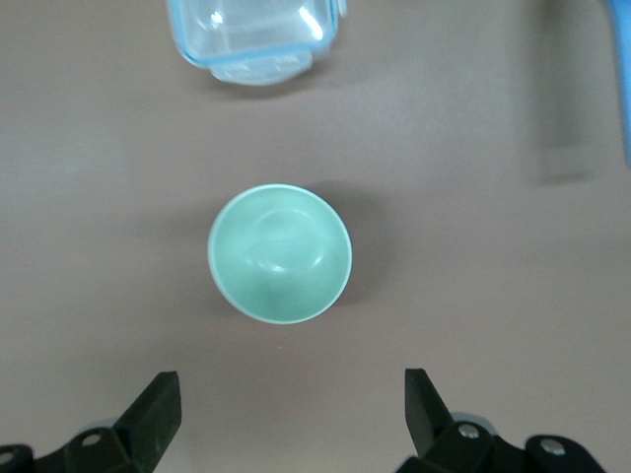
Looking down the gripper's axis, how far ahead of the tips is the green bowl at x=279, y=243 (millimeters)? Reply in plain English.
244 mm more.

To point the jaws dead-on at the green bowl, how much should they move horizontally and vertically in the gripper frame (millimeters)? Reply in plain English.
About 27 mm left and 26 mm up.

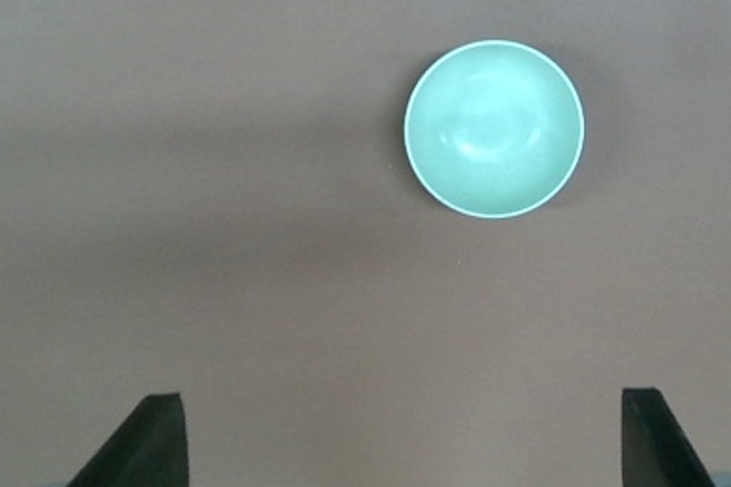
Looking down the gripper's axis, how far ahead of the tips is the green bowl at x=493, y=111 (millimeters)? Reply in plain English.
441 mm more.

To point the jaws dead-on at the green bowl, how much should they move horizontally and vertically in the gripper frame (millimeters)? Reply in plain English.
About 47 mm right and 28 mm up.

